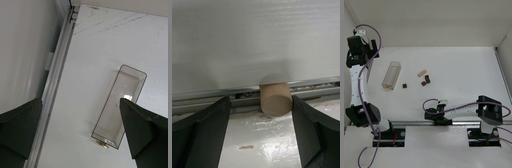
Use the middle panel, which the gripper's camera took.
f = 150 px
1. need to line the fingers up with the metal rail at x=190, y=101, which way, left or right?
left
